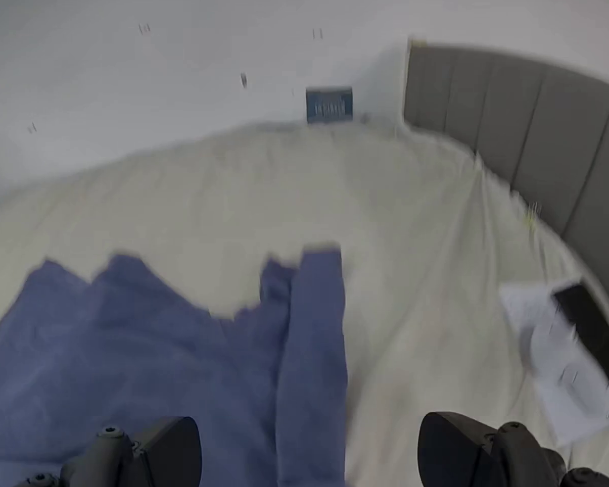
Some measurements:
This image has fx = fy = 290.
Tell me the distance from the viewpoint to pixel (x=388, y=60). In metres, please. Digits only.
0.955
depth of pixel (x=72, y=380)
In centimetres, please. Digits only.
24.1
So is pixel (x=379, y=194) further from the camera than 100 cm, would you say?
No
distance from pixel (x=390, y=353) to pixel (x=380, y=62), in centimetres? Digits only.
109.4
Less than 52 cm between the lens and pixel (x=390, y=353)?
Yes
